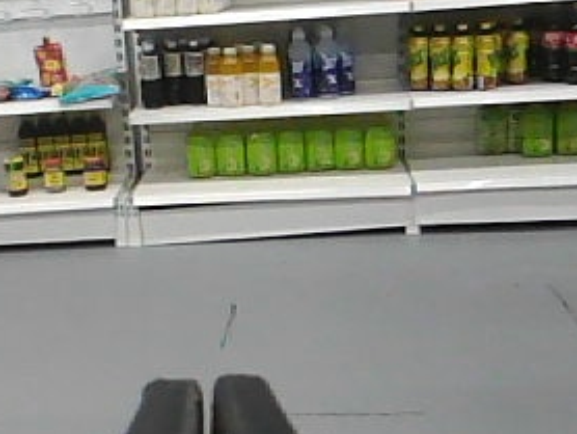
> Which of point (3,389) and point (546,84) is at the front, depth-wise?
Point (3,389)
> what is distance between point (492,190) and point (117,194)
(in m)
1.16 m
> 6 m — is point (25,262) closer than that to the camera? (Y/N)
Y
